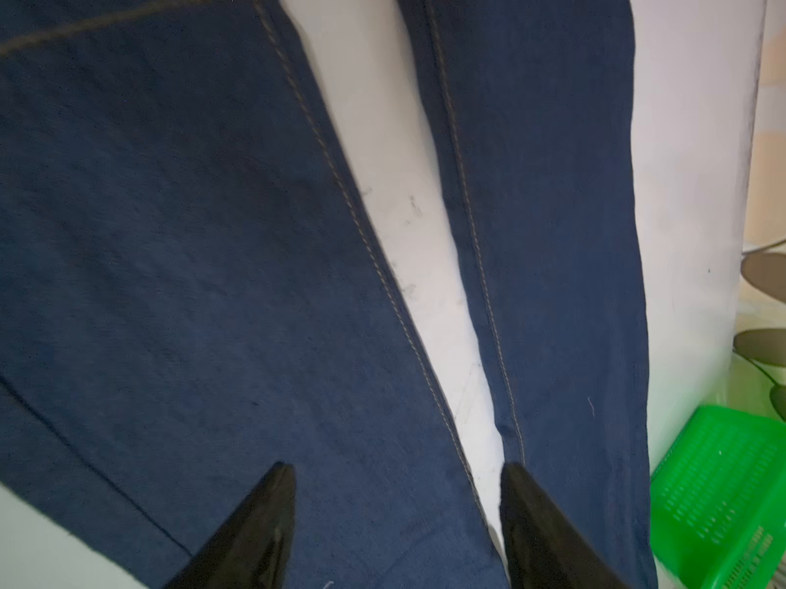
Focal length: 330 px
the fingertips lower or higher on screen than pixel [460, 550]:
higher
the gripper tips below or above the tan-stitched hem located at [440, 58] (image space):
below
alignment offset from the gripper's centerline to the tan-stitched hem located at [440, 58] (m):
right by 0.022 and up by 0.112
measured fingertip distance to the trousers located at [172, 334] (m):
0.107
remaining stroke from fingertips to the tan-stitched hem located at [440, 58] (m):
0.127
